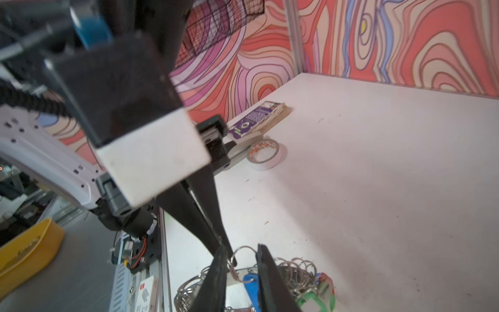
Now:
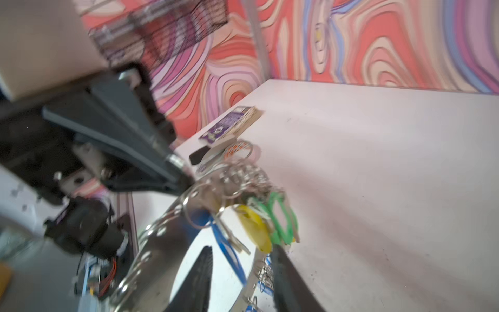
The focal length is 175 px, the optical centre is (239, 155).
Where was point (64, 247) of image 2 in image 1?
[105, 223]
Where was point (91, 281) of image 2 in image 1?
[125, 255]
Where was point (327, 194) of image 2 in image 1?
[355, 207]
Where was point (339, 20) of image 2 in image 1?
[391, 10]
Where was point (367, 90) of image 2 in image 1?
[418, 93]
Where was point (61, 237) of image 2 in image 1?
[104, 215]
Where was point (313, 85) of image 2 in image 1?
[352, 83]
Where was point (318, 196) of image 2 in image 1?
[345, 208]
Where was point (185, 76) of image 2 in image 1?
[216, 68]
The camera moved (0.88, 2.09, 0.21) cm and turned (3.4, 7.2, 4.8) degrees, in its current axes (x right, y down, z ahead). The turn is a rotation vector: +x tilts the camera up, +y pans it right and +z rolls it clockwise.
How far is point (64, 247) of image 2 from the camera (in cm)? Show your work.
Same point in image 1: (105, 223)
Lens distortion: small, but non-square pixels can throw off triangulation
Depth ≈ 30.9 cm
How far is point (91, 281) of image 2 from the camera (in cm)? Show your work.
Same point in image 1: (125, 255)
Lens distortion: small, but non-square pixels can throw off triangulation
Depth ≈ 36.0 cm
